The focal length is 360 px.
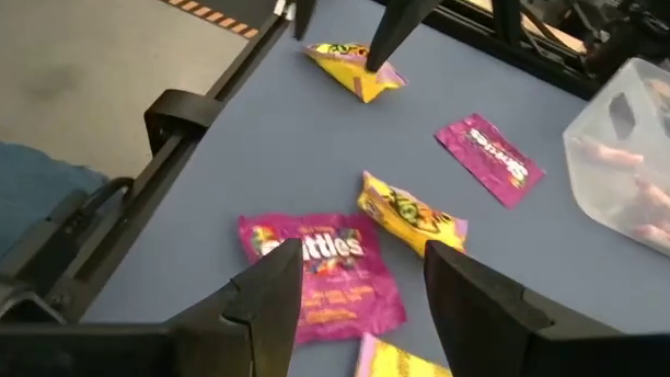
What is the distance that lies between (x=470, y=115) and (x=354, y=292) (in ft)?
0.704

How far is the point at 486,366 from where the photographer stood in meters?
0.072

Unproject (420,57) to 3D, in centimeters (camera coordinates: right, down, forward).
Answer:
(8.6, -13.2, 35.8)

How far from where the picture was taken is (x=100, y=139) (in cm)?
109.3

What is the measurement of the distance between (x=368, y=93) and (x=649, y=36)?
0.336m

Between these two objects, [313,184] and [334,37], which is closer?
[313,184]

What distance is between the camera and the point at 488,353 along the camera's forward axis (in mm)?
71

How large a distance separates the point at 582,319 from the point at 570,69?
1.491 ft

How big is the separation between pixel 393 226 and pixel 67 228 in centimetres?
14.8

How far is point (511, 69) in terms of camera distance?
1.327 ft

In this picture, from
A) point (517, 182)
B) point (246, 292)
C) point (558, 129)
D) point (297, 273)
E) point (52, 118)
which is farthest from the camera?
point (52, 118)

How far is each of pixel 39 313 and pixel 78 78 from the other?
1.412 m

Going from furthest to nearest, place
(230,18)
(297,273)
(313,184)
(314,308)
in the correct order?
(230,18) → (313,184) → (314,308) → (297,273)

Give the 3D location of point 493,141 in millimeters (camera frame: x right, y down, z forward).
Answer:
(138, -40, 309)

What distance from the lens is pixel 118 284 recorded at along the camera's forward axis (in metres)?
0.158

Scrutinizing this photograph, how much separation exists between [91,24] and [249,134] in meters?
1.571

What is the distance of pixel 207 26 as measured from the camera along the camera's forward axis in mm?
1582

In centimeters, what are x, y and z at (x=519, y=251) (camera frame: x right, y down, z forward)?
(12.9, 4.4, 24.7)

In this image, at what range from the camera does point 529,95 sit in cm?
38.1

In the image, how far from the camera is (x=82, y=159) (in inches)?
40.78

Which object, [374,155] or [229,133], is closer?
[229,133]

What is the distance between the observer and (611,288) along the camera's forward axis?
0.834 ft

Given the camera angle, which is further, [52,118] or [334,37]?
[52,118]
